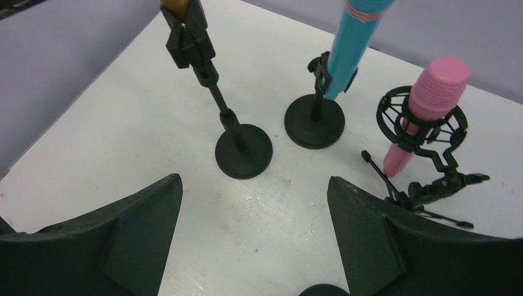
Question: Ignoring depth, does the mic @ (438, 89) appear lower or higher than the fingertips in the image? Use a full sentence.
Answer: In the image, the mic @ (438, 89) appears higher than the fingertips.

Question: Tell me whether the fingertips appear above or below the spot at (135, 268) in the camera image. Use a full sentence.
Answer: The fingertips appear above the spot at (135, 268) in the camera image.

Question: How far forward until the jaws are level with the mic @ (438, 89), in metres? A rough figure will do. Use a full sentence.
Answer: The approach-axis offset between the TCP and the mic @ (438, 89) is 0.12 metres.

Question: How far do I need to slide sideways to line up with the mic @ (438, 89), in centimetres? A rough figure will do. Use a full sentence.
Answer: Seen from the wrist camera, the mic @ (438, 89) is offset from the fingertips by 18 centimetres to the right.

